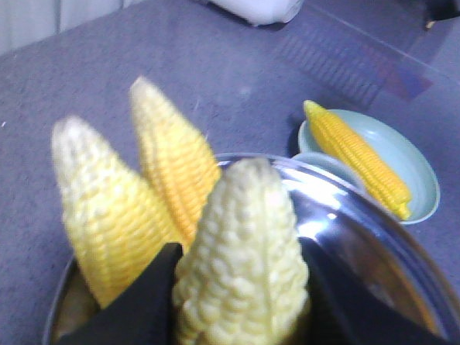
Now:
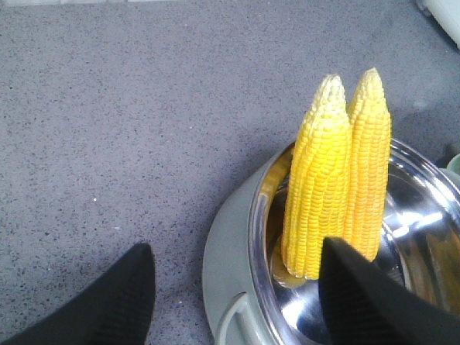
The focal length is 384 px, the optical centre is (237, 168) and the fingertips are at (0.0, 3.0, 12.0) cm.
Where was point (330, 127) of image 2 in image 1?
[106, 208]
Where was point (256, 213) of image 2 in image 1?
out of view
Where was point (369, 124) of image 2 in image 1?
[175, 161]
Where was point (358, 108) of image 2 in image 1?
[148, 147]
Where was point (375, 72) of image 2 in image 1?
[144, 84]
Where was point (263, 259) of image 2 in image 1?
out of view
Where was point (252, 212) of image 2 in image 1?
out of view
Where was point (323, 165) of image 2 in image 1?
[131, 270]
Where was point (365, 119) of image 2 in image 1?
[166, 155]
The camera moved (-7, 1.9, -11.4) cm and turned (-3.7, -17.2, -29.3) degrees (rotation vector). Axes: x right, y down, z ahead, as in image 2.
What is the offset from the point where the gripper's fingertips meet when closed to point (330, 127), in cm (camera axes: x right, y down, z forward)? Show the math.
In image 1: (106, 208)
Lens distortion: small
Corrected for the turn = (106, 208) rotated by (3.7, 17.2, 29.3) degrees = (225, 145)
Disparity in x = 225 − 330 = -105 px
Pixels from centre = 225 − 237 = -12 px
Depth = (focal length × move right − pixels from centre × move ahead) / disparity = (384 × (-7) − (-12) × (-11.4)) / (-105) = (-2688 − 136.8) / (-105) = -2824.8 / (-105) = 26.9 cm
Right of the camera = (x − centre x) × depth / focal length = (330 − 237) × 26.9 / 384 = 6.5 cm
Down from the camera = (y − centre y) × depth / focal length = (127 − 168) × 26.9 / 384 = -2.9 cm
From the fingertips = (right, down, depth) − fingertips = (6.5, -2.9, 26.9) − (0.0, 3.0, 12.0) = (6.5, -5.9, 14.9) cm
Between the fingers? no
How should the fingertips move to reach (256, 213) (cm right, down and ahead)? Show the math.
In image 1: out of view, so can't triangulate
Depth by eye ≈ 27.5 cm
Right of the camera = (x − centre x) × depth / focal length = (256 − 237) × 27.5 / 384 = 1.4 cm
Down from the camera = (y − centre y) × depth / focal length = (213 − 168) × 27.5 / 384 = 3.2 cm
From the fingertips = (right, down, depth) − fingertips = (1.4, 3.2, 27.5) − (0.0, 3.0, 12.0) = (1.4, 0.2, 15.5) cm
Between the fingers? no
